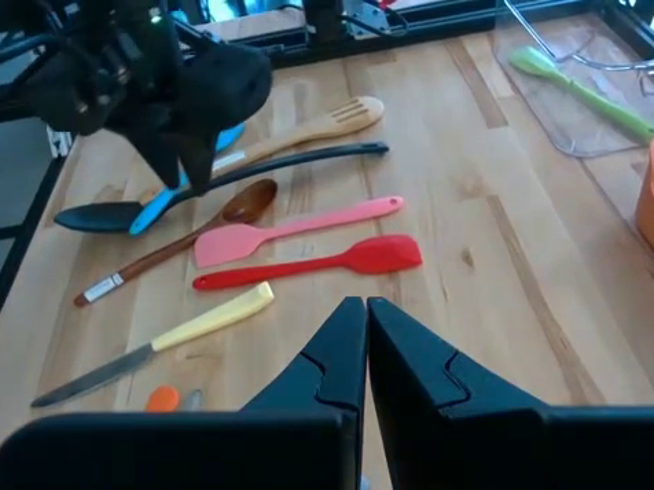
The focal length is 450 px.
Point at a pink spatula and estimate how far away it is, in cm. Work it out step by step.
Position in the image: (230, 242)
Opposite edges: (194, 252), (402, 200)
Apparent span = √((402 − 194)² + (252 − 200)²) = 214 px
Real span ≈ 20.8 cm
Distance from the camera = focal length × real span / apparent span = 450 × 20.8 / 214 = 43.7 cm
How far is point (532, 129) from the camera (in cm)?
47.9
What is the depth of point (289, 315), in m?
0.384
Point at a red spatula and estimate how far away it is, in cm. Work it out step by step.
Position in the image: (389, 253)
Opposite edges: (194, 285), (418, 248)
Apparent span = √((418 − 194)² + (285 − 248)²) = 227 px
Real span ≈ 20.6 cm
Distance from the camera = focal length × real span / apparent span = 450 × 20.6 / 227 = 40.8 cm
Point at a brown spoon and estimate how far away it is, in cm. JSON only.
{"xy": [245, 206], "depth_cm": 45.8}
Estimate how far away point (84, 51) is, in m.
0.262
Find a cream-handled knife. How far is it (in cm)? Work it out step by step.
Position in the image: (252, 301)
Opposite edges: (48, 406), (271, 291)
Apparent span = √((271 − 48)² + (406 − 291)²) = 251 px
Real span ≈ 20.4 cm
Distance from the camera = focal length × real span / apparent span = 450 × 20.4 / 251 = 36.6 cm
